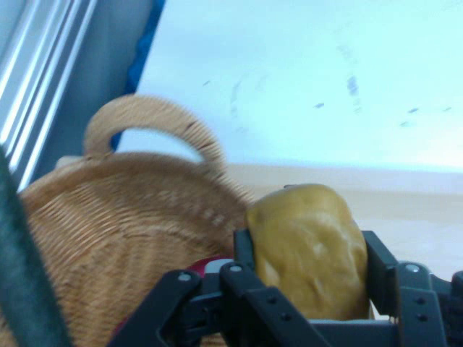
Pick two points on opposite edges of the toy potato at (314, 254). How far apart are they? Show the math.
True span: about 4.2 cm
Edges: (255, 262), (366, 247)
Span in the image = sqrt((366 - 255)^2 + (262 - 247)^2) = 112 px
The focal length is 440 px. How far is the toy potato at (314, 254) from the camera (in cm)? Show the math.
Distance from the camera = focal length * true span / span in the image = 440 * 4.2 / 112 = 16.5 cm
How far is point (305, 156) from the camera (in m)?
0.413
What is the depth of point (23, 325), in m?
0.285
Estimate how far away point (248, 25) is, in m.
0.467
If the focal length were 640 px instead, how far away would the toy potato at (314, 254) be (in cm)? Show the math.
Distance from the camera = focal length * true span / span in the image = 640 * 4.2 / 112 = 24.0 cm
